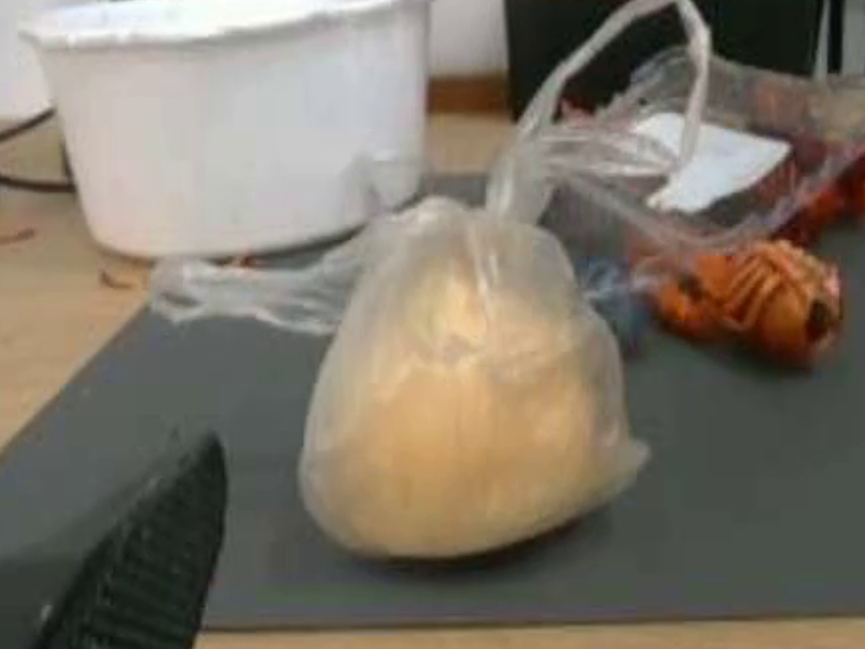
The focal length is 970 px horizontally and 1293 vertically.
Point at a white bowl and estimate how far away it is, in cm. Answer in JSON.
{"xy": [241, 120], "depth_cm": 46.6}
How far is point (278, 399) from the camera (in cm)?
36.0
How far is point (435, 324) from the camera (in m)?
0.25
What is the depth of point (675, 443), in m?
0.32
